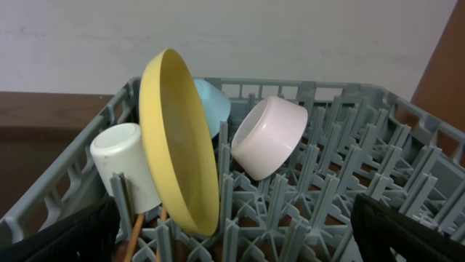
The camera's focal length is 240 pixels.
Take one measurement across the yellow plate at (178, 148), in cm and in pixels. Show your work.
Real span ~ 14.5 cm
Edge pixels: (158, 54), (196, 233)
Span in the image = sqrt((196 - 158)**2 + (233 - 54)**2) = 183 px
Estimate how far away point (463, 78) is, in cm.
51.6
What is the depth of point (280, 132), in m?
0.27
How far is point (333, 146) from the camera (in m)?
0.34
